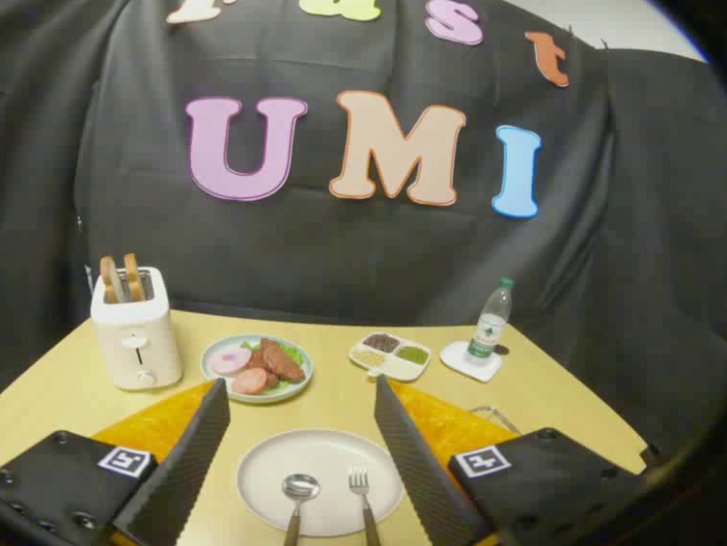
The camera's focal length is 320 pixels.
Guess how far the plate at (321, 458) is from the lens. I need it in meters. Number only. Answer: 0.359
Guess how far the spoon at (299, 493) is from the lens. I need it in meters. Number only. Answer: 0.287
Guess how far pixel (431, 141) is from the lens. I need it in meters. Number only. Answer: 0.746
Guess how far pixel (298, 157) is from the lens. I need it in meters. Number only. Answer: 0.693
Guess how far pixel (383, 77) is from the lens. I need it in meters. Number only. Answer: 0.658
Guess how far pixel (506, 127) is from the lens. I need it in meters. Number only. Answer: 0.774
